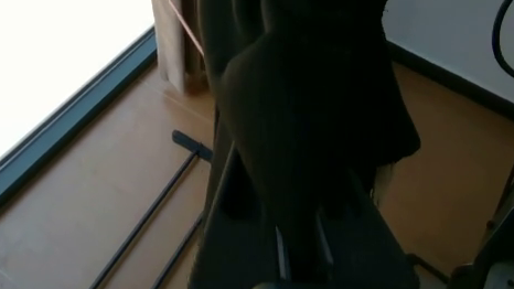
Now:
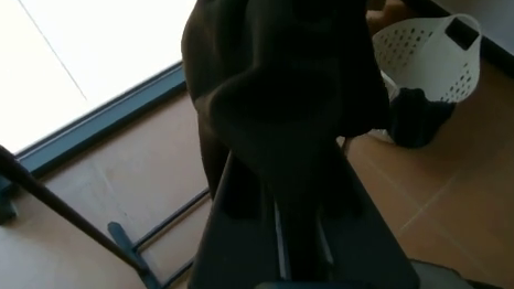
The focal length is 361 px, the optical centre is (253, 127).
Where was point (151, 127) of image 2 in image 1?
[41, 193]
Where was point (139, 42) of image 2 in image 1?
out of view
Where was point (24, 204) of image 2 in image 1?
out of view
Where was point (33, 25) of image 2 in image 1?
out of view
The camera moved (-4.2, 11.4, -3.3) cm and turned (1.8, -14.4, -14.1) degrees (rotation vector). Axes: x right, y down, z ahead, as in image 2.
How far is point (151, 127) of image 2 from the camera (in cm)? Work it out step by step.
In image 1: (41, 193)
Lens distortion: small
With the camera's turn undone = (41, 193) rotated by (-1.8, 14.4, 14.1) degrees = (138, 159)
Shift in y = 159 - 127 = 32 px
Pixels from centre = 159 - 127 = 32 px
Depth = (focal length * move down - pixels from centre * move ahead) / shift = (361 * 11.4 - 32 * (-3.3)) / 32 = (4115.4 - (-105.6)) / 32 = 4221 / 32 = 131.9 cm
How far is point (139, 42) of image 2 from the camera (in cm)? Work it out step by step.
In image 1: out of view, so can't triangulate
Estimated depth: about 132.7 cm
